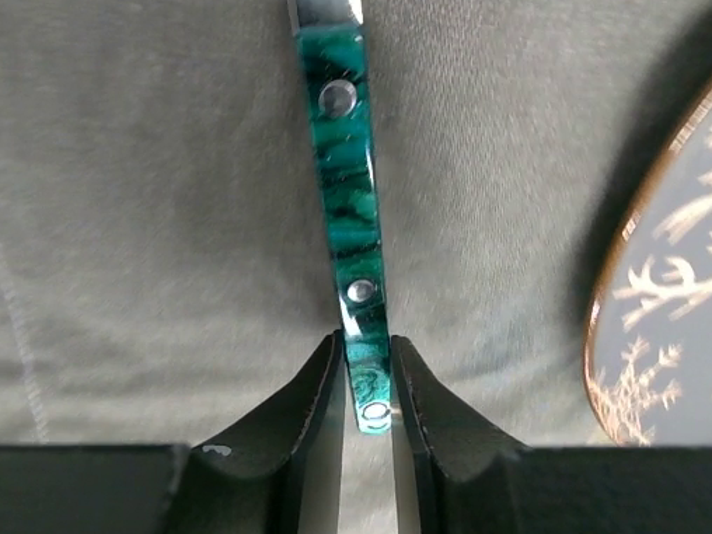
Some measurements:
**Based on this photo, what's the distance between point (708, 400) and point (316, 306), in centimeters?**
about 14.0 cm

**What is the distance between the camera and point (540, 374), in centimeters?**
about 17.4 cm

**Compare point (555, 168) with point (708, 400): which one is closer to the camera?**
point (555, 168)

